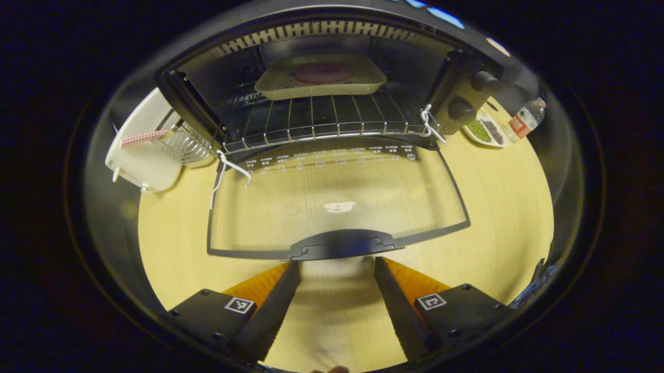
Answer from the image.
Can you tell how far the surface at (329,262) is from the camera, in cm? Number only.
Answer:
15.3
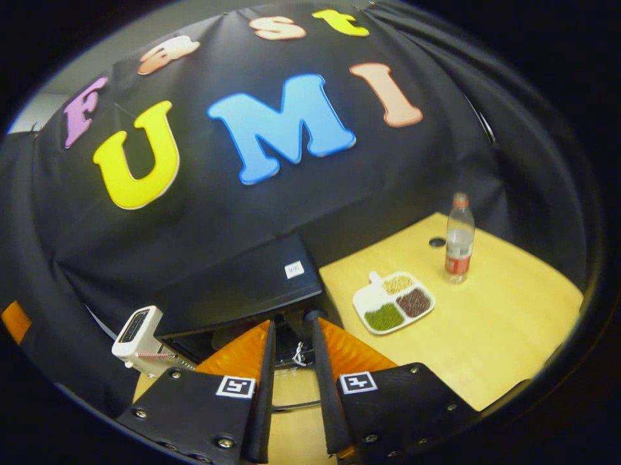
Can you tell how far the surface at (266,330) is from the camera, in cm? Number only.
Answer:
12.0
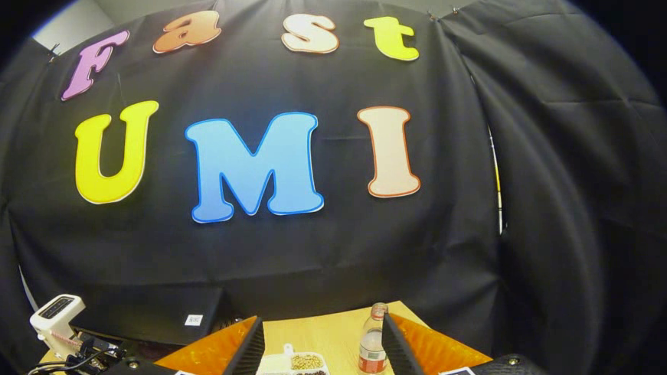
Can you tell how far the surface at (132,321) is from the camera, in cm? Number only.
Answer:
27.3
